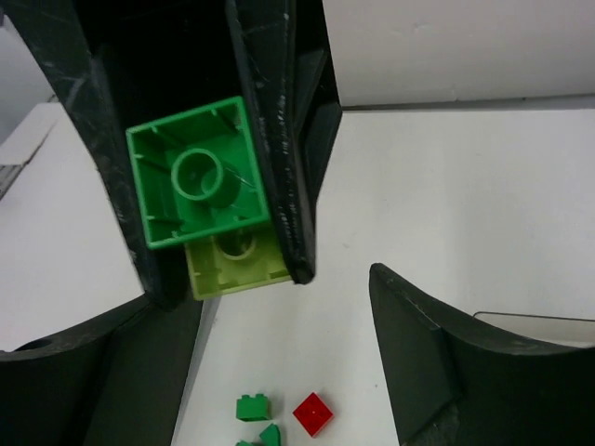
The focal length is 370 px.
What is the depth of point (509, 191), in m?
0.52
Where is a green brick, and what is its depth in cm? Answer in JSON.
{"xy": [243, 259], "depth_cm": 10.9}
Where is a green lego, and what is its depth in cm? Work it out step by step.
Position in the image: (192, 158)
Edge pixels: (182, 113), (209, 235)
Size in the image = √((209 − 182)² + (235 − 113)²) = 125 px
Physical size ≈ 3.2 cm
Distance = focal length × physical size / size in the image = 370 × 3.2 / 125 = 9.5 cm
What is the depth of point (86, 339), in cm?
7.7
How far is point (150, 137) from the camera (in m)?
0.10
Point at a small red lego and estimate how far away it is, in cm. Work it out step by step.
Position in the image: (312, 413)
Edge pixels: (302, 424), (325, 404)
Size in the image = √((325 − 302)² + (424 − 404)²) = 30 px
Physical size ≈ 3.2 cm
Distance = focal length × physical size / size in the image = 370 × 3.2 / 30 = 39.5 cm
